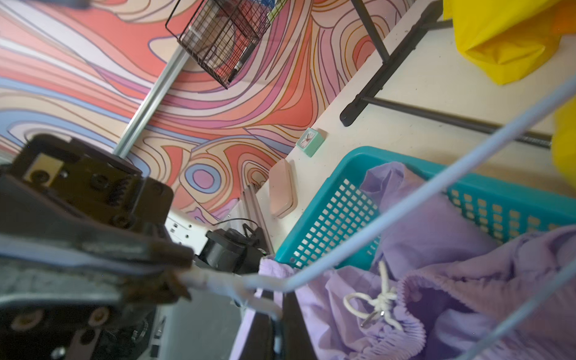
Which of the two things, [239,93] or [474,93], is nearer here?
[474,93]

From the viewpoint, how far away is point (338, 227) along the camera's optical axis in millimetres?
324

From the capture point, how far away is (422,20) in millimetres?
471

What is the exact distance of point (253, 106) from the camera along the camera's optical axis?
622 mm

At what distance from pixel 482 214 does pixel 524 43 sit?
0.847 feet

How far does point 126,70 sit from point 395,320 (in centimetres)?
67.8

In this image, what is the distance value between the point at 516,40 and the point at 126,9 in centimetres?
70.6

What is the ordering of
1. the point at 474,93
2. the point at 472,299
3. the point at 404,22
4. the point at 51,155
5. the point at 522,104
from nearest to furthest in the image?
1. the point at 51,155
2. the point at 472,299
3. the point at 522,104
4. the point at 474,93
5. the point at 404,22

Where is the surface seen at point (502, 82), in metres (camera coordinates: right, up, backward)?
(0.311, 0.132, -0.310)

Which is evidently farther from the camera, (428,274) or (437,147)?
(437,147)

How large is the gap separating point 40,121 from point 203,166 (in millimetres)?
386

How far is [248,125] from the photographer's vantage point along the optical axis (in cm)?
64.3

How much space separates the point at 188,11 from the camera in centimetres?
46.9

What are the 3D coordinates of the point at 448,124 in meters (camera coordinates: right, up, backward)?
(0.256, 0.083, -0.339)

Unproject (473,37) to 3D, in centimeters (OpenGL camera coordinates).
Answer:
(25.7, 18.4, -29.5)

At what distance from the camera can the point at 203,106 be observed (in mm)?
578

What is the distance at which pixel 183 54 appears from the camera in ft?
1.599

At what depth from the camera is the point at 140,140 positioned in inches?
22.21

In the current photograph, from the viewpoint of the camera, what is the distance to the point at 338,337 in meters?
0.196

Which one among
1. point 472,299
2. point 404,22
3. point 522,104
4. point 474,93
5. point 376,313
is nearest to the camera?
point 472,299

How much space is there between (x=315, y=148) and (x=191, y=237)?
14.02 inches

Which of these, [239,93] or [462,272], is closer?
[462,272]

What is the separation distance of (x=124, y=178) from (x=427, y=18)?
63.4 centimetres
